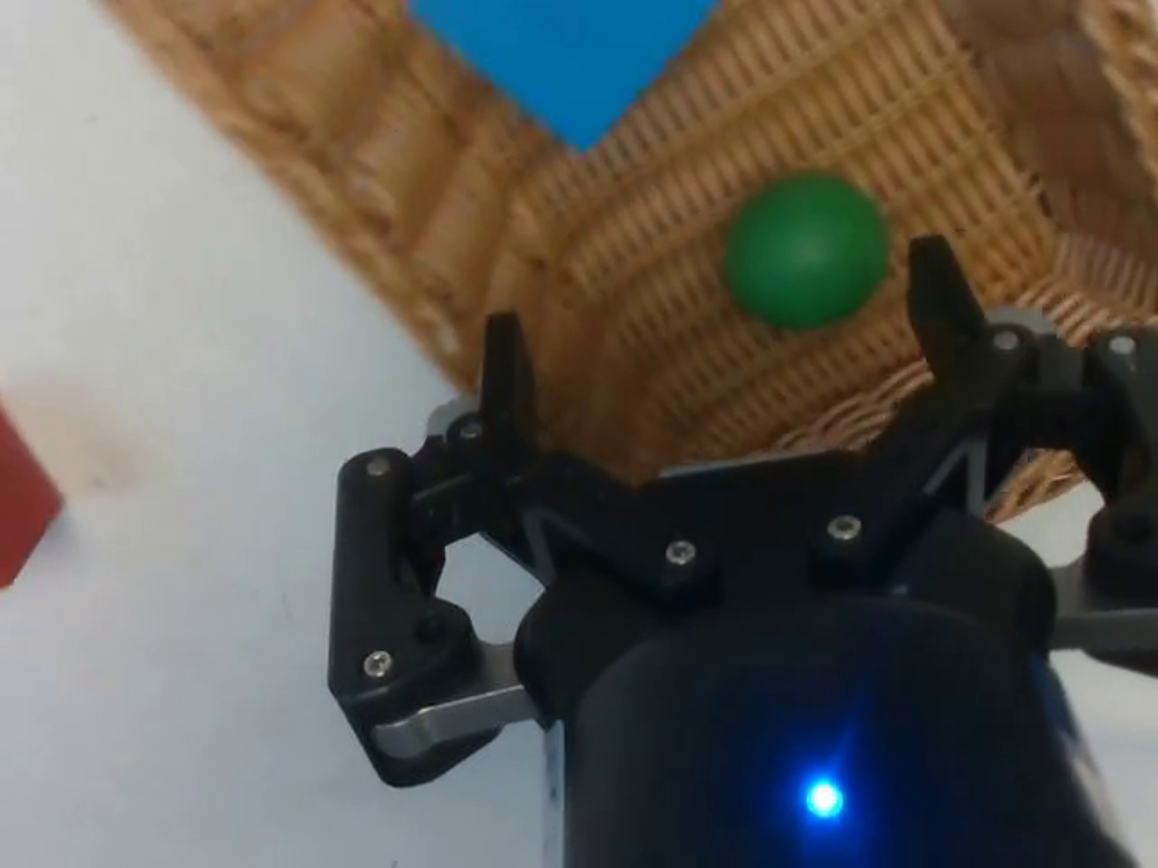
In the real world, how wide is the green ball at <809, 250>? 4.1 centimetres
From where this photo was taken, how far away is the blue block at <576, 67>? 24.2 centimetres
